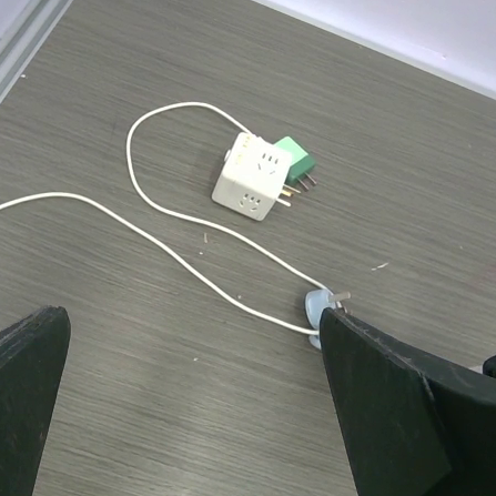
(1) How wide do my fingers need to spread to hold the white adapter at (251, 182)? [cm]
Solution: ~5.8 cm
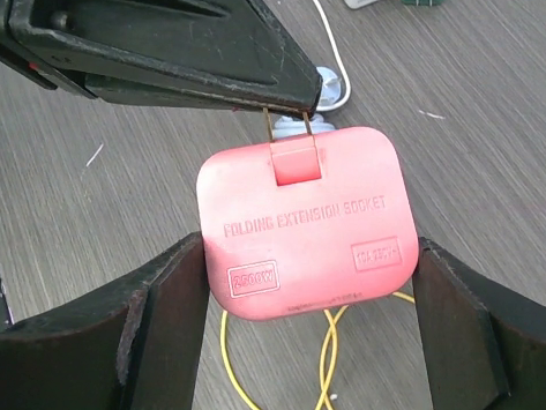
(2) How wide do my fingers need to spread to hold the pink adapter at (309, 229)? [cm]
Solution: ~6.3 cm
